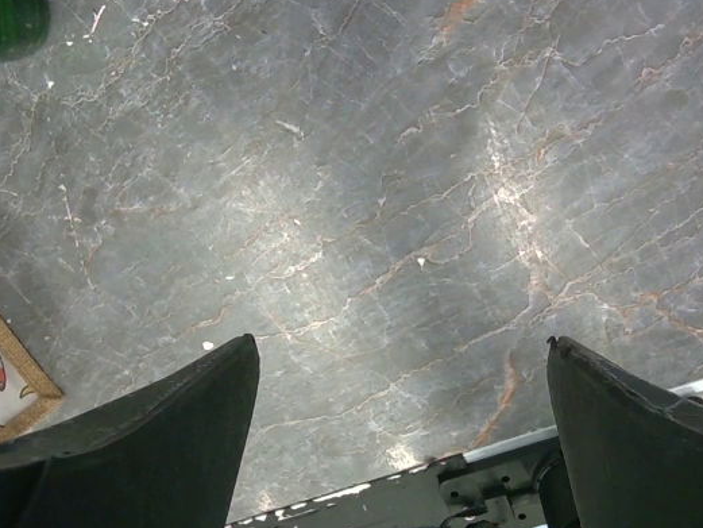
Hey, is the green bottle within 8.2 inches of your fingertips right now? no
